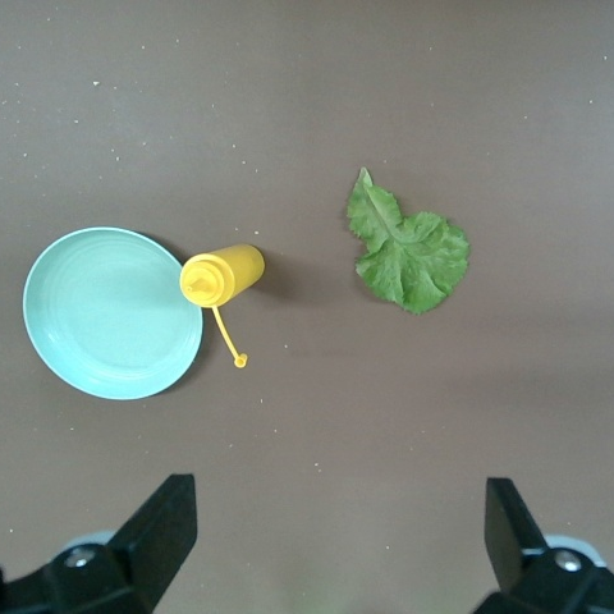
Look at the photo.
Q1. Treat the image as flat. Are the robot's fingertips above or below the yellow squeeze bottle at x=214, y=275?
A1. Below.

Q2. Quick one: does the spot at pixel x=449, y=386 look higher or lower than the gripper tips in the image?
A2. Higher.

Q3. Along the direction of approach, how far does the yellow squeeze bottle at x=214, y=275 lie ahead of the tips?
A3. Approx. 26.4 centimetres.

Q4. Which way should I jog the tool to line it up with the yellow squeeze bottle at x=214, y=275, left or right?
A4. Left.

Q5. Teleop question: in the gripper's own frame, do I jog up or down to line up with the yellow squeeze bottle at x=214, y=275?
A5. Up.

